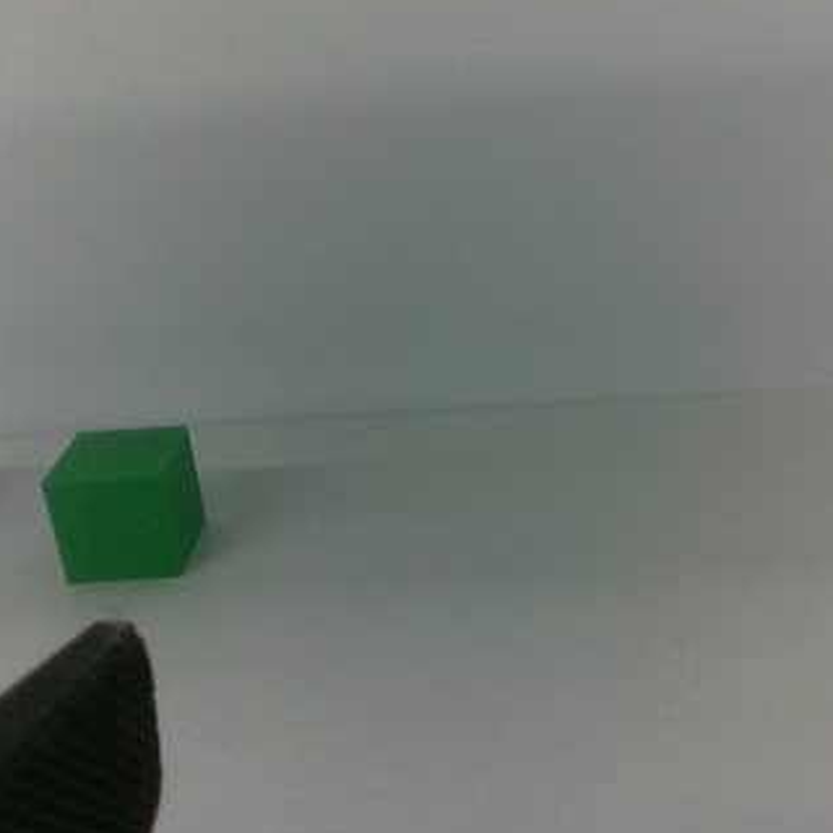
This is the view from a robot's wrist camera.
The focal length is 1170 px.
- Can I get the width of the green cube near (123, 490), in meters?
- My estimate is 0.068 m.
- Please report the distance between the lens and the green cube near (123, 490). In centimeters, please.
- The green cube near (123, 490) sits about 49.9 cm away.
